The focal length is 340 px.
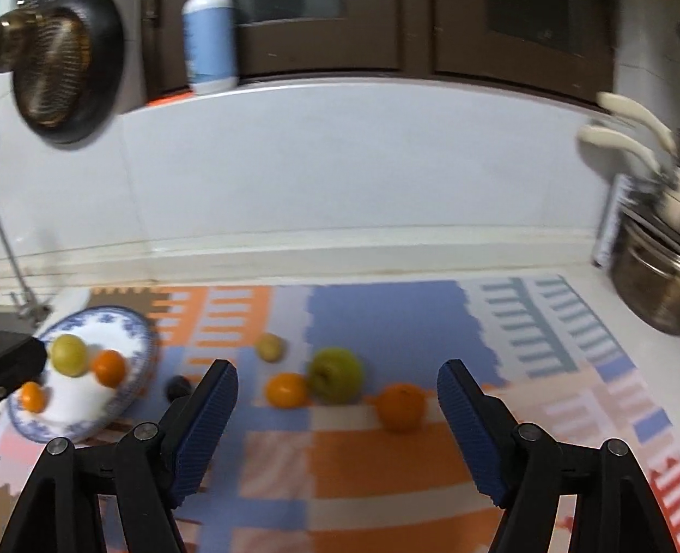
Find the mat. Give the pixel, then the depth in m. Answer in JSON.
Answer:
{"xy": [387, 464], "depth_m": 0.225}

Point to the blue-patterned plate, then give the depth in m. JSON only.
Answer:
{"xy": [135, 377], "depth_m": 0.279}

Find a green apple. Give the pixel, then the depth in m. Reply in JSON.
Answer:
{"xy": [335, 375], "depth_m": 0.257}

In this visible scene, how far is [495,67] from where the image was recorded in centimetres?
36.8

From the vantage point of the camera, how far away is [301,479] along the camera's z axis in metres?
0.216

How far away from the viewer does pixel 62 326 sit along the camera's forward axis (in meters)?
0.335

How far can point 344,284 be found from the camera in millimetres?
426

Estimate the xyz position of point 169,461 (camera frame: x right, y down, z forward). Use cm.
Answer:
(-4.0, 4.3, 6.3)

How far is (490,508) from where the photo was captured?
0.599ft

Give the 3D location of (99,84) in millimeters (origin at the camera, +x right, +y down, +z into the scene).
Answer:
(-286, -227, 274)

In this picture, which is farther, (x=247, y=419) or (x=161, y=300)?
(x=161, y=300)

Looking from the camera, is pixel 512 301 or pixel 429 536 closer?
pixel 429 536

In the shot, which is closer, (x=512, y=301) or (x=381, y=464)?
(x=381, y=464)

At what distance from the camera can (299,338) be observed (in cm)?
34.7

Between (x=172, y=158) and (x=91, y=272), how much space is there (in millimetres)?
243

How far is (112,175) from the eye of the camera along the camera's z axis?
36.7 centimetres

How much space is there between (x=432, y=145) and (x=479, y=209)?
0.114 metres

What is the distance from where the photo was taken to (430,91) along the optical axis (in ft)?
1.103

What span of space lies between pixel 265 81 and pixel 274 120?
7.9cm

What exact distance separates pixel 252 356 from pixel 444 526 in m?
0.236
